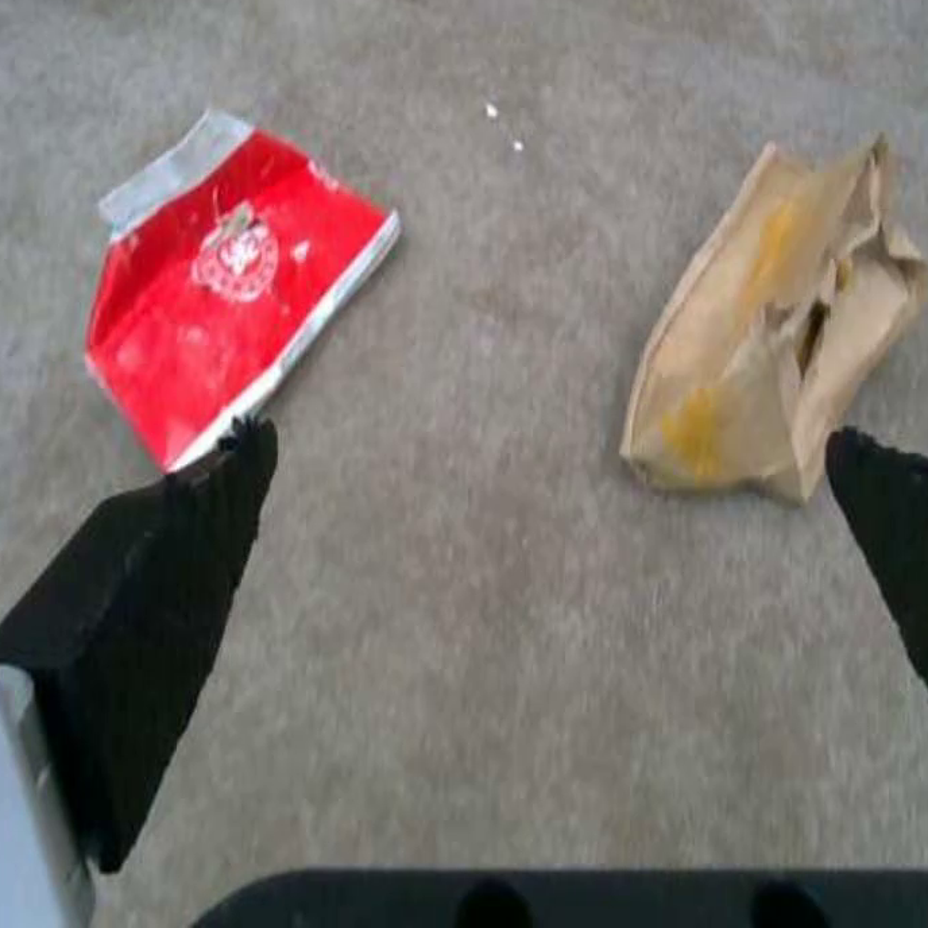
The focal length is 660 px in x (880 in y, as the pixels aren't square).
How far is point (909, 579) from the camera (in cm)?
9.9
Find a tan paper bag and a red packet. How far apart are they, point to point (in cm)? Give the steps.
Tan paper bag: pixel (804, 285), depth ≈ 30.2 cm
Red packet: pixel (242, 244), depth ≈ 33.1 cm
Difference across the image ≈ 27.2 cm
Depth difference = 33.1 - 30.2 = 2.9 cm
Straight-line distance = sqrt(difference across the image^2 + depth difference^2) = sqrt(27.2^2 + 2.9^2) = 27.4 cm
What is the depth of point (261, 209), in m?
0.350
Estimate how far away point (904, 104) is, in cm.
46.7
